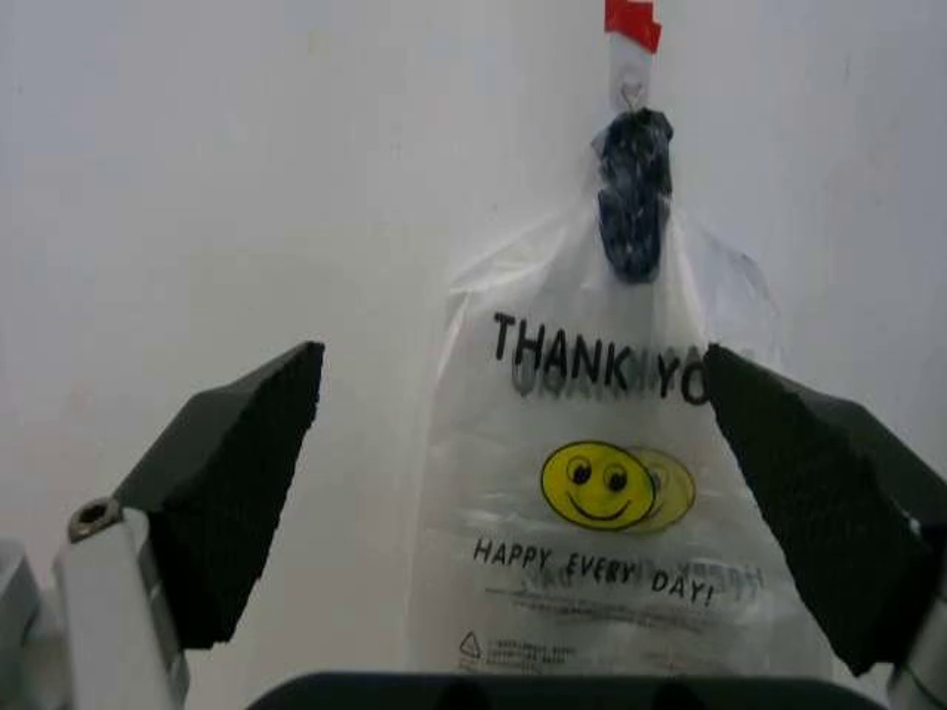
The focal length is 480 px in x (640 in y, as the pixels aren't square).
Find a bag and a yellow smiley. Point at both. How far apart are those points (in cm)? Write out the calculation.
Bag: pixel (597, 540), depth ≈ 43.6 cm
Yellow smiley: pixel (597, 484), depth ≈ 43.7 cm
Difference across the image ≈ 3.8 cm
Depth difference = 43.7 - 43.6 = 0.1 cm
Straight-line distance = sqrt(difference across the image^2 + depth difference^2) = sqrt(3.8^2 + 0.1^2) = 3.8 cm
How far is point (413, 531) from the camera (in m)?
0.44
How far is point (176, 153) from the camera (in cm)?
36.2
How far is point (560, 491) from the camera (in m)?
0.43
